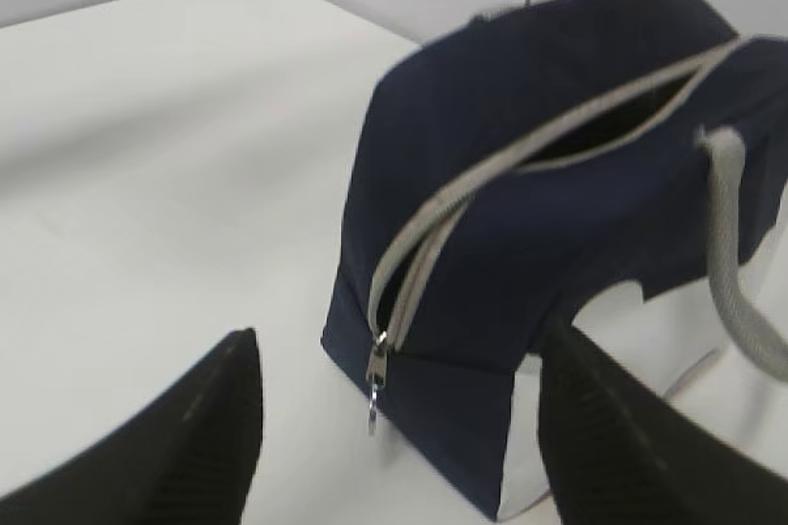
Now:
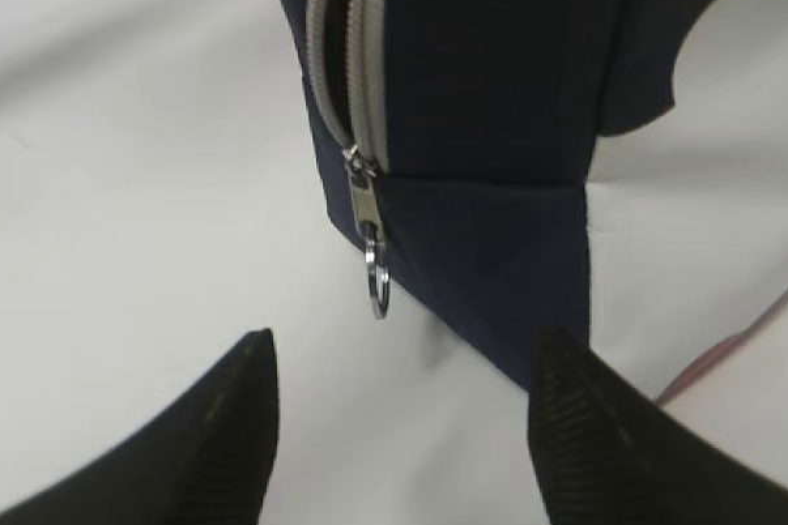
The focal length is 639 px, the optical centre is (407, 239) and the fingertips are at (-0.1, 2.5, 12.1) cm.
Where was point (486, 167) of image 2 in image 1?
[459, 358]
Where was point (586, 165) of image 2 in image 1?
[517, 364]
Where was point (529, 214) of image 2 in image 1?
[479, 385]
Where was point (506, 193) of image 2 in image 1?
[468, 373]
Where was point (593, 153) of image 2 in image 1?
[522, 359]
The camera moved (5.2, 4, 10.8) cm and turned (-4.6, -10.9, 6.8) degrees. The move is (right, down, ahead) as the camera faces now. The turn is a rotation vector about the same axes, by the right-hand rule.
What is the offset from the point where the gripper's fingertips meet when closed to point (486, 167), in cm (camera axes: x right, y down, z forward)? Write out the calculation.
In image 1: (459, 358)
Lens distortion: small
Corrected for the turn = (459, 358) rotated by (4.6, 10.9, -6.8) degrees = (595, 294)
Disparity in y = 294 - 167 = 127 px
Pixels from centre = 294 - 239 = 55 px
Depth = (focal length · move down - pixels from centre · move ahead) / disparity = (639 · 4 - 55 · 10.8) / 127 = (2556 - 594) / 127 = 1962 / 127 = 15.4 cm
Right of the camera = (x - centre x) · depth / focal length = (486 - 407) · 15.4 / 639 = 1.9 cm
Down from the camera = (y - centre y) · depth / focal length = (167 - 239) · 15.4 / 639 = -1.7 cm
From the fingertips = (right, down, depth) - fingertips = (1.9, -1.7, 15.4) - (-0.1, 2.5, 12.1) = (2.0, -4.2, 3.3) cm
Between the fingers? no
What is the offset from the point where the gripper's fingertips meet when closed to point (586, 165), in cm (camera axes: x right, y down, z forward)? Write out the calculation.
In image 1: (517, 364)
Lens distortion: small
Corrected for the turn = (517, 364) rotated by (4.6, 10.9, -6.8) degrees = (658, 295)
Disparity in y = 295 - 165 = 130 px
Pixels from centre = 295 - 239 = 56 px
Depth = (focal length · move down - pixels from centre · move ahead) / disparity = (639 · 4 - 56 · 10.8) / 130 = (2556 - 604.8) / 130 = 1951.2 / 130 = 15.0 cm
Right of the camera = (x - centre x) · depth / focal length = (586 - 407) · 15.0 / 639 = 4.2 cm
Down from the camera = (y - centre y) · depth / focal length = (165 - 239) · 15.0 / 639 = -1.7 cm
From the fingertips = (right, down, depth) - fingertips = (4.2, -1.7, 15.0) - (-0.1, 2.5, 12.1) = (4.3, -4.2, 2.9) cm
Between the fingers? no
